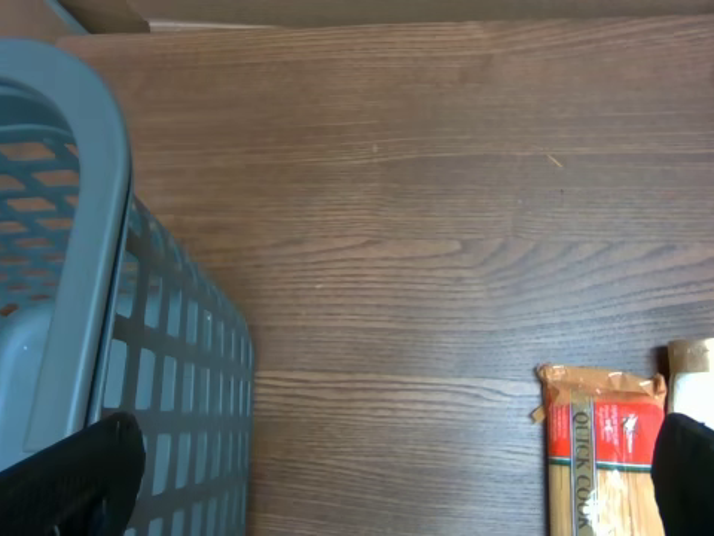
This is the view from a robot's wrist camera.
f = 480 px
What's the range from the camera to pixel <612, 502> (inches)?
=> 12.7 in
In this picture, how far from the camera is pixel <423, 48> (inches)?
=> 20.1 in
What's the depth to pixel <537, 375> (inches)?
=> 15.3 in
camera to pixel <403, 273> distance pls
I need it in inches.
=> 17.2 in
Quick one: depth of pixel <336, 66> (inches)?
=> 20.5 in
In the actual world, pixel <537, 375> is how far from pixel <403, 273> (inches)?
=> 5.7 in
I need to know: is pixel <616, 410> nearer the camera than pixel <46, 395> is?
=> No
